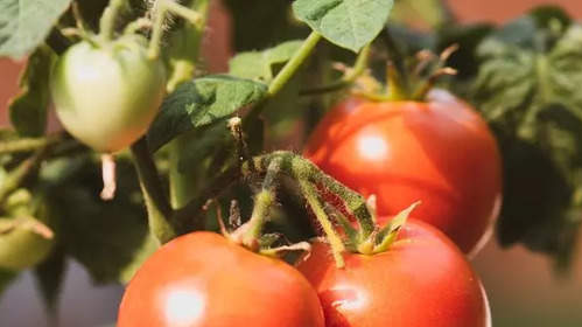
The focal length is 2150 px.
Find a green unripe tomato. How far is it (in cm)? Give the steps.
Position in the image: (107, 91)
Edge pixels: (70, 133), (145, 40)
Size in pixels = √((145 - 70)² + (133 - 40)²) = 119 px
True size ≈ 2.4 cm
Depth = focal length · true size / size in pixels = 2150 · 2.4 / 119 = 43.4 cm
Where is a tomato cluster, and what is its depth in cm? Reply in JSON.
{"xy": [323, 304], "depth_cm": 46.8}
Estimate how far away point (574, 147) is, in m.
0.567
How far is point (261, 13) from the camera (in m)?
0.580
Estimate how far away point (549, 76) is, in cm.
56.4
